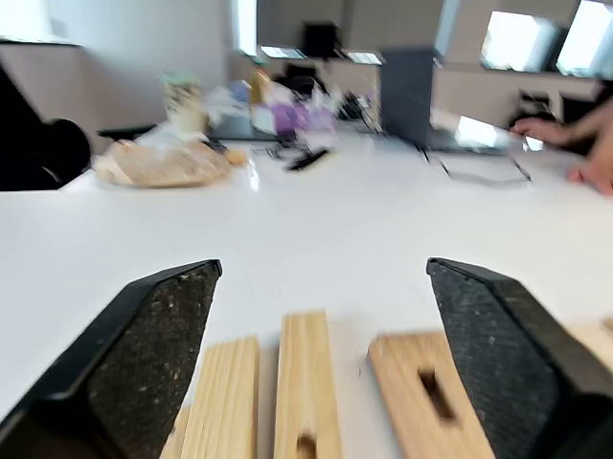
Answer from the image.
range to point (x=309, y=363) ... 16.8cm
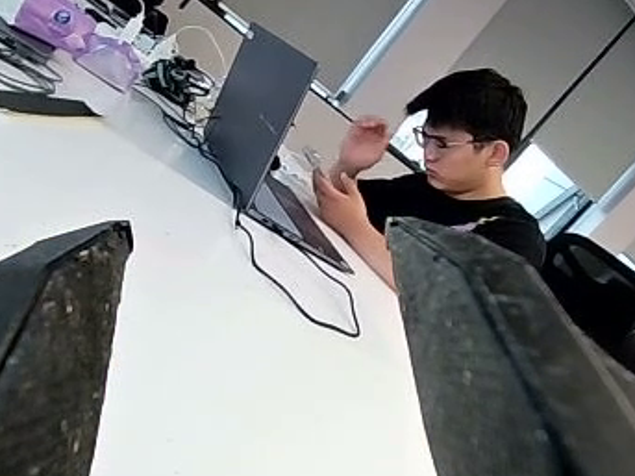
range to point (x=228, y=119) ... 90.0cm
